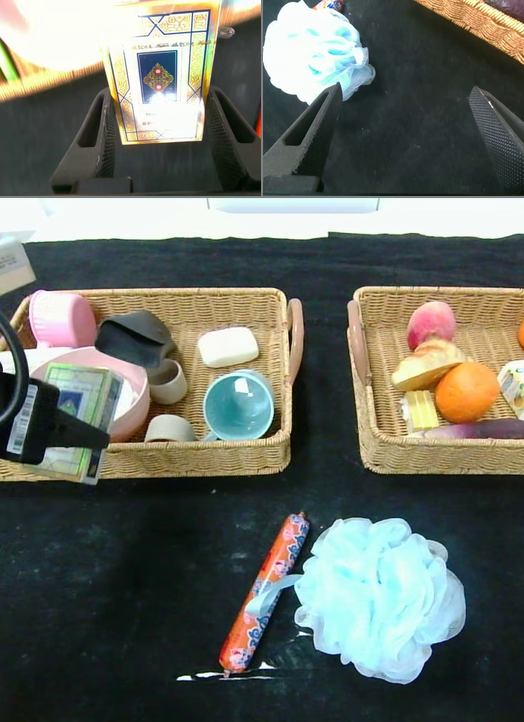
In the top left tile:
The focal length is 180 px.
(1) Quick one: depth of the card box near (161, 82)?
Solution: 96 mm.
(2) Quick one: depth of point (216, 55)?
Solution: 249 mm.
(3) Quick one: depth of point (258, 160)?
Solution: 62 mm.
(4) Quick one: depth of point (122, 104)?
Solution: 107 mm.
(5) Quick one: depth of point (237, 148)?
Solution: 67 mm.
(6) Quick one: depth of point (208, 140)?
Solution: 269 mm.
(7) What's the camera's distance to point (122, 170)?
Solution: 289 mm.
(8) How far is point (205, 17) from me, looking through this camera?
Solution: 77 mm.
